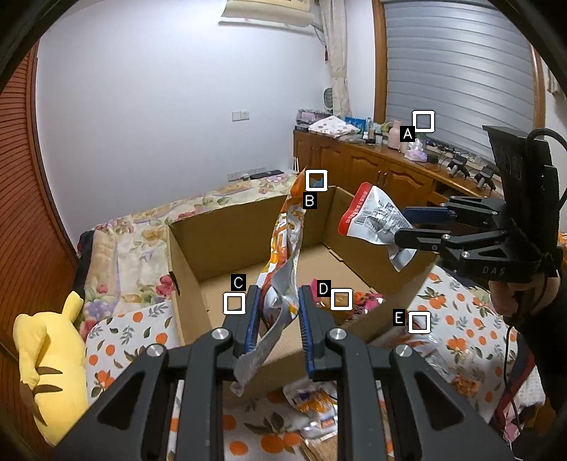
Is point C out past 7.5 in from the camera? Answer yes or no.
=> yes
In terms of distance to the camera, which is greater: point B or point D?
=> point B
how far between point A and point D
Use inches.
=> 71.8 in
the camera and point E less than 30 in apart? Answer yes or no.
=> yes
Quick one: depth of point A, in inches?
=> 52.7 in
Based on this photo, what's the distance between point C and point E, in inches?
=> 12.0 in
